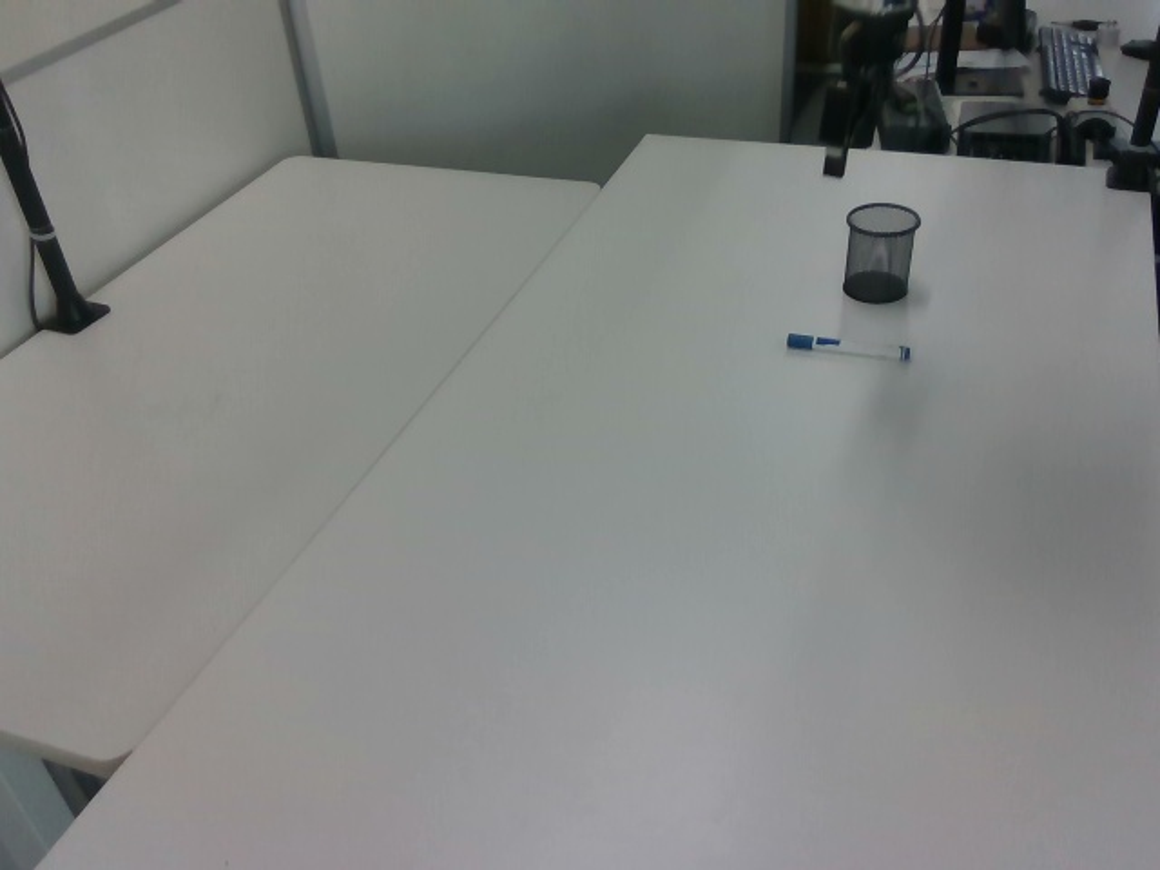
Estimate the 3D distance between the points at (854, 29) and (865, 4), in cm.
3.0
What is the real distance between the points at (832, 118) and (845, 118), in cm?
1.3
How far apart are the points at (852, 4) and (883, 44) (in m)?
0.051
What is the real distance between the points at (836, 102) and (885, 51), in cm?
6.6
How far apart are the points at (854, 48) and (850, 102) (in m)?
0.052
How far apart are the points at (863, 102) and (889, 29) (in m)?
0.074
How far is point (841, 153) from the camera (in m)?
1.122
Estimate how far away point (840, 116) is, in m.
1.083
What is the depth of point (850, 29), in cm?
106.6
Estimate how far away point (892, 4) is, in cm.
103.8
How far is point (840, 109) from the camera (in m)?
1.082
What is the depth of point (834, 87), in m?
1.076
